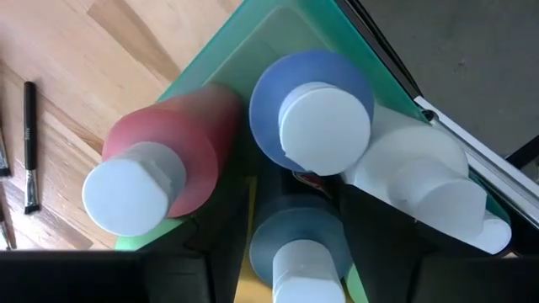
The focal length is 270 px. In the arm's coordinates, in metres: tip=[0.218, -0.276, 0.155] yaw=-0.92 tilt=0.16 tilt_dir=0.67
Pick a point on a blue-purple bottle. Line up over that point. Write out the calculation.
Blue-purple bottle: pixel (312, 104)
Going straight down, the gripper lands at: (294, 194)
Offset right in the picture ≈ 0.003 m
Offset up in the picture ≈ 0.038 m
Picture right, in the arm's axes = (cos(yaw), sin(yaw)) = (cos(-0.92), sin(-0.92)) = (0.606, -0.796)
Picture up, in the arm's axes = (-sin(yaw), cos(yaw)) = (0.796, 0.606)
Move = offset right × picture right + offset up × picture up = 0.003 × (0.606, -0.796) + 0.038 × (0.796, 0.606) = (0.032, 0.021) m
New position = tip + move = (0.218, -0.276) + (0.032, 0.021) = (0.250, -0.255) m
Distance to move = √(0.032² + 0.021²) = 0.038 m
Already lined up (within 0.02 m)? 0.038 ≥ 0.02, so no
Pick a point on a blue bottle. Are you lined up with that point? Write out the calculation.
Blue bottle: pixel (296, 240)
Going straight down, the gripper lands at: (294, 194)
Offset right in the picture ≈ 0.001 m
Offset up in the picture ≈ -0.017 m
Picture right, in the arm's axes = (cos(yaw), sin(yaw)) = (cos(-0.92), sin(-0.92)) = (0.606, -0.796)
Picture up, in the arm's axes = (-sin(yaw), cos(yaw)) = (0.796, 0.606)
Move = offset right × picture right + offset up × picture up = 0.001 × (0.606, -0.796) + (-0.017) × (0.796, 0.606) = (-0.013, -0.011) m
New position = tip + move = (0.218, -0.276) + (-0.013, -0.011) = (0.205, -0.287) m
Distance to move = √((-0.013)² + (-0.011)²) = 0.017 m
Lined up (within 0.02 m)? 0.017 < 0.02, so yes
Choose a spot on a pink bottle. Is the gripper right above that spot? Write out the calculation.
Pink bottle: pixel (181, 146)
Going straight down, the gripper lands at: (294, 194)
Offset right in the picture ≈ -0.042 m
Offset up in the picture ≈ 0.024 m
Picture right, in the arm's axes = (cos(yaw), sin(yaw)) = (cos(-0.92), sin(-0.92)) = (0.606, -0.796)
Picture up, in the arm's axes = (-sin(yaw), cos(yaw)) = (0.796, 0.606)
Move = offset right × picture right + offset up × picture up = -0.042 × (0.606, -0.796) + 0.024 × (0.796, 0.606) = (-0.006, 0.048) m
New position = tip + move = (0.218, -0.276) + (-0.006, 0.048) = (0.212, -0.228) m
Distance to move = √((-0.006)² + 0.048²) = 0.048 m
Lined up (within 0.02 m)? 0.048 ≥ 0.02, so no
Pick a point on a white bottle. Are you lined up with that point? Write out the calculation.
White bottle: pixel (421, 172)
Going straight down, the gripper lands at: (294, 194)
Offset right in the picture ≈ 0.044 m
Offset up in the picture ≈ 0.014 m
Picture right, in the arm's axes = (cos(yaw), sin(yaw)) = (cos(-0.92), sin(-0.92)) = (0.606, -0.796)
Picture up, in the arm's axes = (-sin(yaw), cos(yaw)) = (0.796, 0.606)
Move = offset right × picture right + offset up × picture up = 0.044 × (0.606, -0.796) + 0.014 × (0.796, 0.606) = (0.038, -0.027) m
New position = tip + move = (0.218, -0.276) + (0.038, -0.027) = (0.256, -0.303) m
Distance to move = √(0.038² + (-0.027)²) = 0.047 m
Lined up (within 0.02 m)? 0.047 ≥ 0.02, so no
